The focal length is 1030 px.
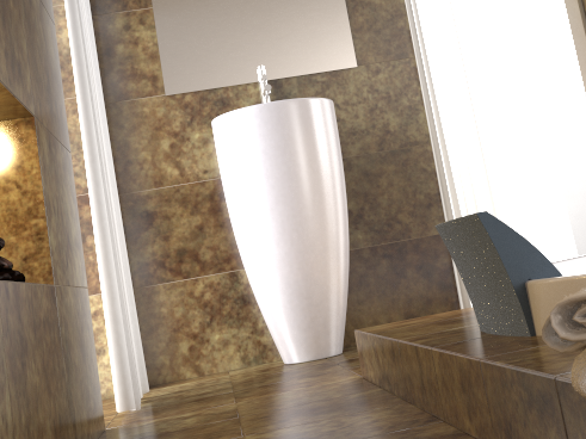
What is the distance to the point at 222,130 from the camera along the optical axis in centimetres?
371

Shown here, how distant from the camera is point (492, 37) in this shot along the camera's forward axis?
162 inches

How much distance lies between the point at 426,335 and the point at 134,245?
6.77 feet

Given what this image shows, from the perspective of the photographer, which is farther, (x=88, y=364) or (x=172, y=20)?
(x=172, y=20)

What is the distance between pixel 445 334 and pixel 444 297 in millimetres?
2027

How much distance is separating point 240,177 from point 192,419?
4.04ft

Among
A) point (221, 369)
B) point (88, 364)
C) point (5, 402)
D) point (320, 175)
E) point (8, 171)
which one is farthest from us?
point (221, 369)

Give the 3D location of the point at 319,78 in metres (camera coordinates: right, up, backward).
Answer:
(0.10, 0.56, -4.09)

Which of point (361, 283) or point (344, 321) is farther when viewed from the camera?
point (361, 283)

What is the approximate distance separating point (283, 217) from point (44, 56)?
130 cm

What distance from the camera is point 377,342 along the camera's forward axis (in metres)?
2.44

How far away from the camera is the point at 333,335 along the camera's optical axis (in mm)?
3705

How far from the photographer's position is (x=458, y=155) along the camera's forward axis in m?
4.07

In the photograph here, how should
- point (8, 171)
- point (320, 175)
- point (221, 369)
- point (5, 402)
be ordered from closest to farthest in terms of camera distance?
point (5, 402) < point (8, 171) < point (320, 175) < point (221, 369)

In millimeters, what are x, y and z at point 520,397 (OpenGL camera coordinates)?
(285, -219, -1321)

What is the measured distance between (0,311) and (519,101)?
2900 mm

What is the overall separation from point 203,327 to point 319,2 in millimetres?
1343

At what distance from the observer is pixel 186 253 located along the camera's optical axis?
158 inches

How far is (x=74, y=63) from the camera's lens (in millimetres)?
2961

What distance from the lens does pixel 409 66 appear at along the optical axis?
13.5 ft

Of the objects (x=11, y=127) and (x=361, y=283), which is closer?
(x=11, y=127)

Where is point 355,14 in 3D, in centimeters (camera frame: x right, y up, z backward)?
(25, 83, -412)

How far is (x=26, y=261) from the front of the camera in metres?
2.20
